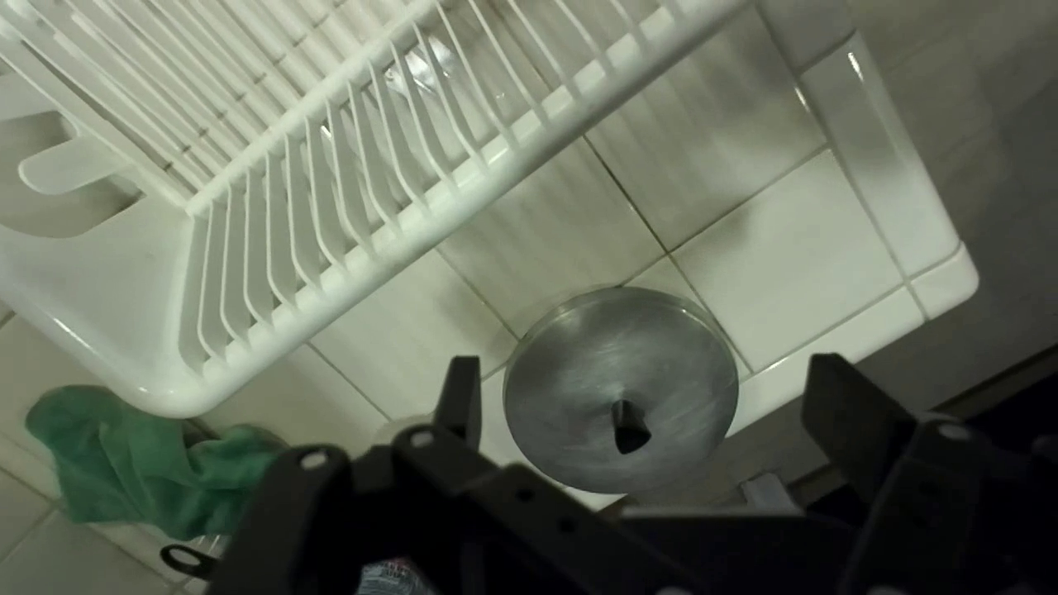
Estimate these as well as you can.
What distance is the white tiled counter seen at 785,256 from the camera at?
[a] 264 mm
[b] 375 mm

b

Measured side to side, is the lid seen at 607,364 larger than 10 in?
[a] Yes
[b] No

b

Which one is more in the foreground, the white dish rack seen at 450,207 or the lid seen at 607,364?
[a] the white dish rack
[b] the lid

a

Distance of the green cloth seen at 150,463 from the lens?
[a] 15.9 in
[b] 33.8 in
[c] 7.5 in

a

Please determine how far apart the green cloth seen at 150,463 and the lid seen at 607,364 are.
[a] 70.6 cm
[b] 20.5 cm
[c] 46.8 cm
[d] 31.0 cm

d

